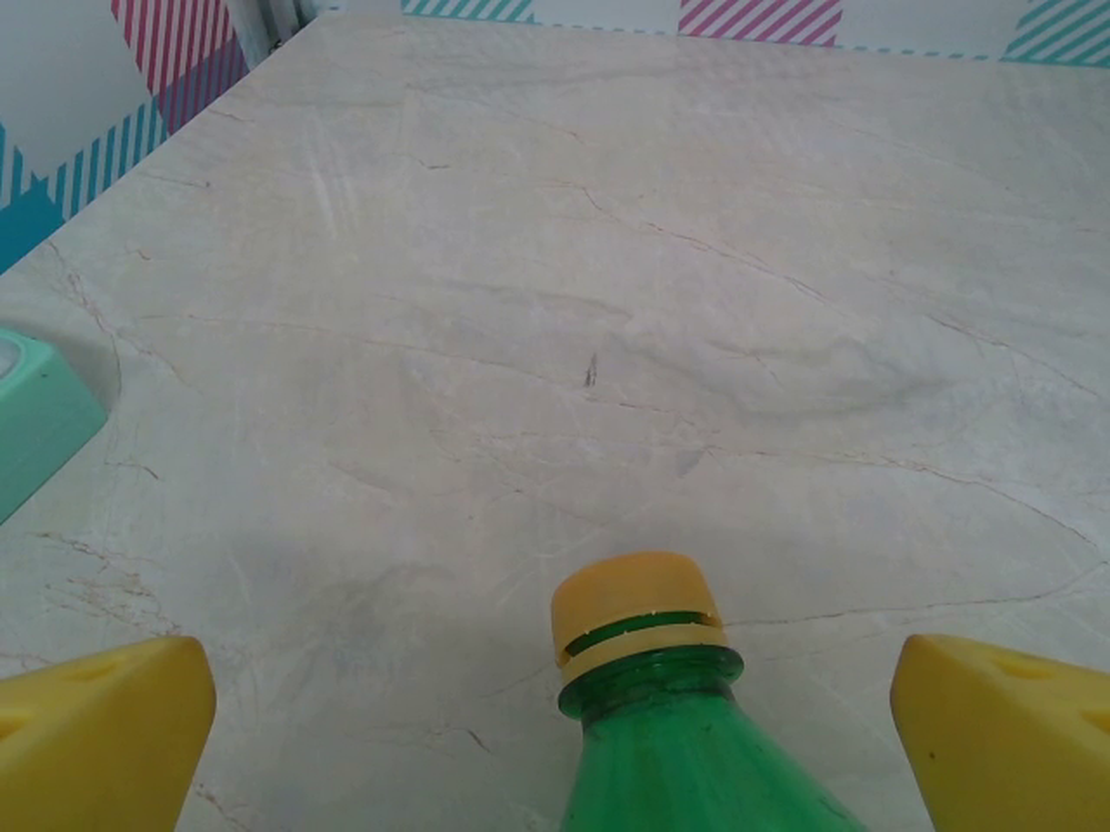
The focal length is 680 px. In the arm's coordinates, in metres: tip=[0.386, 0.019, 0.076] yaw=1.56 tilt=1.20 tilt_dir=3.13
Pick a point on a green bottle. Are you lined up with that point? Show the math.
Green bottle: pixel (668, 737)
Where the gripper would land if lowered straight down: (550, 788)
Offset right in the image ≈ 0.017 m
Offset up in the image ≈ -0.006 m, after correcting for the viewing angle (in raw pixels, the point is above the landing spot)
Image right, in the arm's axes = (cos(yaw), sin(yaw)) = (cos(1.56), sin(1.56)) = (0.011, 1.000)
Image up, in the arm's axes = (-sin(yaw), cos(yaw)) = (-1.000, 0.011)
Move = offset right × image right + offset up × image up = 0.017 × (0.011, 1.000) + (-0.006) × (-1.000, 0.011) = (0.006, 0.017) m
Target = tip + move = (0.386, 0.019) + (0.006, 0.017) = (0.392, 0.036) m
Length of the move = √(0.006² + 0.017²) = 0.018 m
Lined up (within 0.02 m)? 0.018 < 0.02, so yes
